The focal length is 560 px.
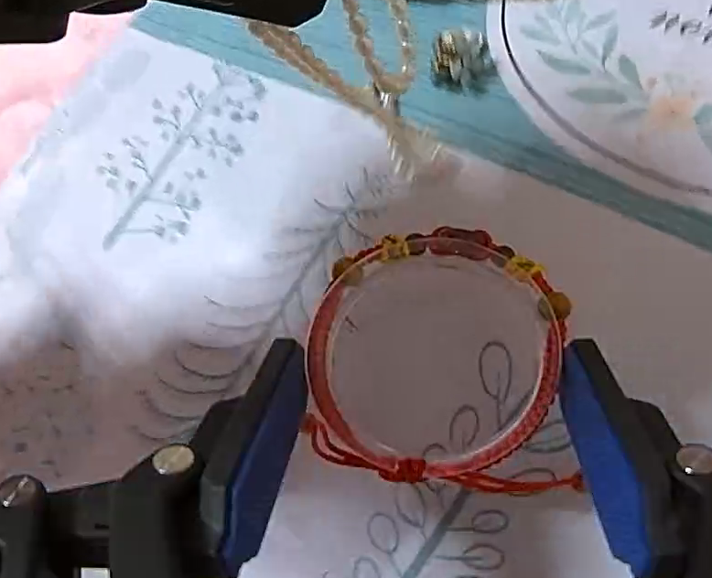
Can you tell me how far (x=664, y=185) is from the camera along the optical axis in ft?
0.51

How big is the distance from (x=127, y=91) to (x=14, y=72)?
1.841 feet

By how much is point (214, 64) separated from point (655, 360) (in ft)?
0.78

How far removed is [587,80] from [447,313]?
0.10m

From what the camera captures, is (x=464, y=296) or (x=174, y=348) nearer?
(x=464, y=296)

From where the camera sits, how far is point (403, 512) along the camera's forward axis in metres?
0.15

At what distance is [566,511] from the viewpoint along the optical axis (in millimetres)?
134

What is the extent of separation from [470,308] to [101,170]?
20.1 centimetres

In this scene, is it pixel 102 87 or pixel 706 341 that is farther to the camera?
pixel 102 87

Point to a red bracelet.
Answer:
(441, 362)

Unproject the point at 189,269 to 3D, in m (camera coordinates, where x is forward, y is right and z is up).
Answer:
(0.213, -0.065, 0.006)

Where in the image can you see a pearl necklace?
[372, 51]

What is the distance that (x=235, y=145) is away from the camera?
0.757ft

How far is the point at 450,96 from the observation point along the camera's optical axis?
20.1cm

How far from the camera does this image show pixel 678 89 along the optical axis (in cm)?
16.7

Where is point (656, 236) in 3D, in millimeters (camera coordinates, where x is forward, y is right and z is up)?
(152, 91, 14)

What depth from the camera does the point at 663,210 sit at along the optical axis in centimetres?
15.4

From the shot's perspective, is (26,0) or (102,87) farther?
(102,87)

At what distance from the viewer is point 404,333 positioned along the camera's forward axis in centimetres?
17.1
